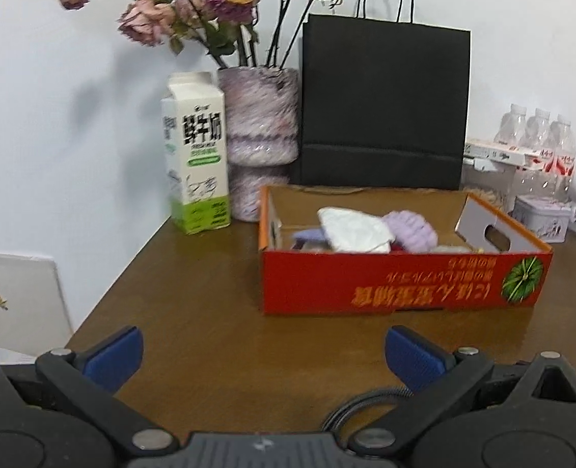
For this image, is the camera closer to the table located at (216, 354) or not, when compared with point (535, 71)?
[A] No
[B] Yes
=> B
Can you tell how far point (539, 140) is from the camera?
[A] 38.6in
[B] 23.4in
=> B
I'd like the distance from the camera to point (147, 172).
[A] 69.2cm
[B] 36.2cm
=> A
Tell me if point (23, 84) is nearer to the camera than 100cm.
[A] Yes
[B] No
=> A
